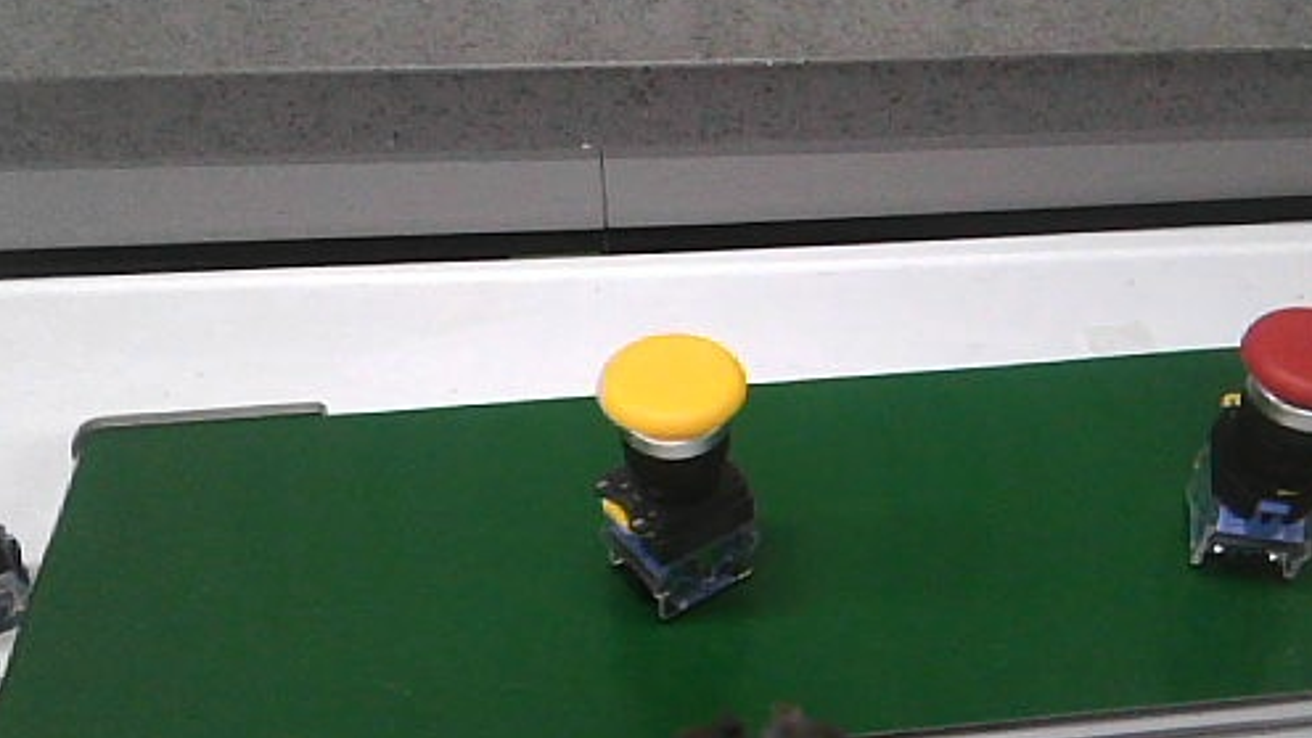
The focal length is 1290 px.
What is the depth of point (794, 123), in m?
0.569
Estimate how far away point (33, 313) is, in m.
0.568
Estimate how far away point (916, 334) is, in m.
0.575
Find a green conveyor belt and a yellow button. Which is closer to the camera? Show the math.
Green conveyor belt: at (345, 601), depth ≈ 37.0 cm
Yellow button: at (667, 387), depth ≈ 32.4 cm
Compare the depths: 32.4 < 37.0
Answer: yellow button
